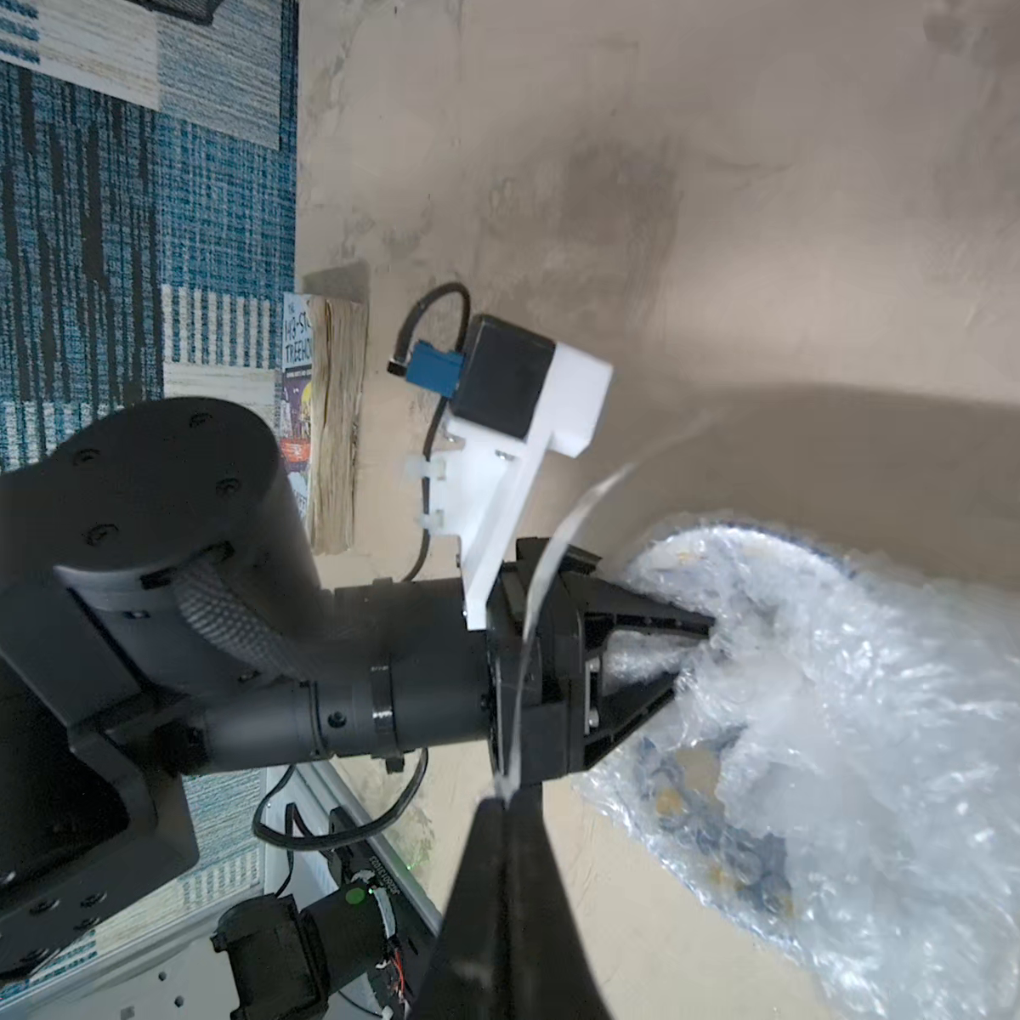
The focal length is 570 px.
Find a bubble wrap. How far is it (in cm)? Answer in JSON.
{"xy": [835, 784], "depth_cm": 15.9}
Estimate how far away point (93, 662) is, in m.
0.141
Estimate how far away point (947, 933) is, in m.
0.132
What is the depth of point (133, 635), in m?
0.138
